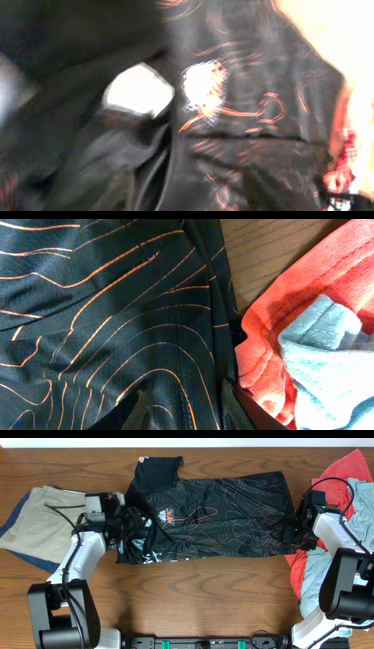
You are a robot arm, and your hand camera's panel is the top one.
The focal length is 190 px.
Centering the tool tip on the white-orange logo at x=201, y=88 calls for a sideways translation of 1.5 cm to the right.
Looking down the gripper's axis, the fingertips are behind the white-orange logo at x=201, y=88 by 13.1 cm.
